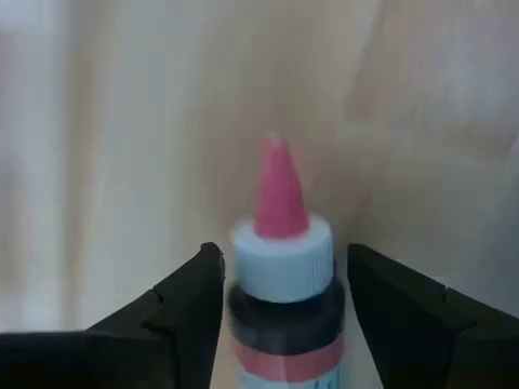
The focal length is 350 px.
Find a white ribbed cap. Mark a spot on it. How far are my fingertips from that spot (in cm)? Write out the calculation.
Where the fingertips would meet: pixel (287, 255), depth: about 10.9 cm
White ribbed cap: pixel (284, 266), depth: about 9.4 cm
Ahead = object depth - fingertip depth = 9.4 - 10.9 = -1.5 cm
Right of the fingertips: about -0.2 cm
Down from the fingertips: about 0.0 cm
Distance = sqrt(ahead^2 + right^2 + down^2) = sqrt((-1.5)^2 + (-0.2)^2 + 0.0^2) = 1.5 cm
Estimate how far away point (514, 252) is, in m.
0.106
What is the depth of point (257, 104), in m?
0.104
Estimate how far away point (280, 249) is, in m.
0.095
